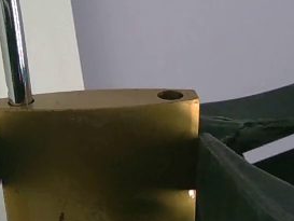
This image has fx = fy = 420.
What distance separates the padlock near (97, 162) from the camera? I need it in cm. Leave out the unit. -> 13.3
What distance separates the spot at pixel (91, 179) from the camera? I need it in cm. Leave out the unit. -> 13.4
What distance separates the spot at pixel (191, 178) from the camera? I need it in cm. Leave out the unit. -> 14.3
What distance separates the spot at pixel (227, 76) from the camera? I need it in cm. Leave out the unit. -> 60.0
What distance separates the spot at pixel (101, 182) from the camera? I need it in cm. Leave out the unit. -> 13.5
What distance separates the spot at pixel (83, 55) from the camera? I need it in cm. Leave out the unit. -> 65.9
